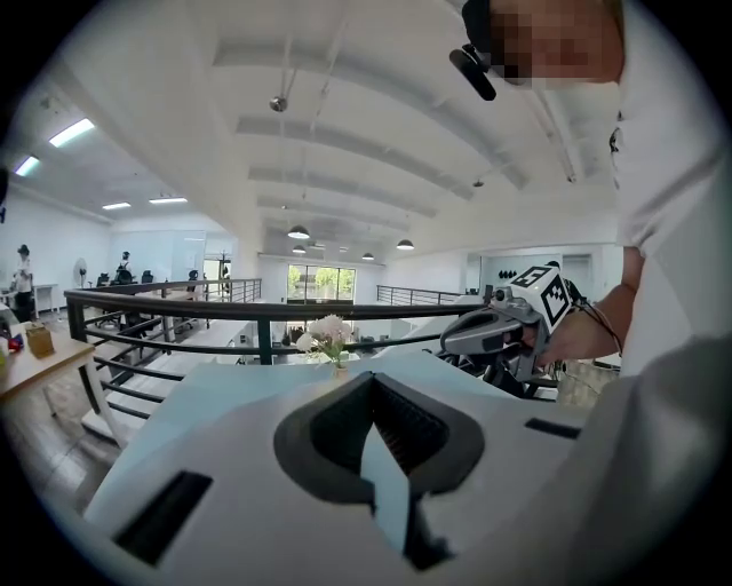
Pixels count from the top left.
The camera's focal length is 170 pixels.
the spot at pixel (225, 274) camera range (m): 4.0
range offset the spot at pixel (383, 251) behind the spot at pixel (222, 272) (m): 2.8
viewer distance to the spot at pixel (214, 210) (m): 2.4
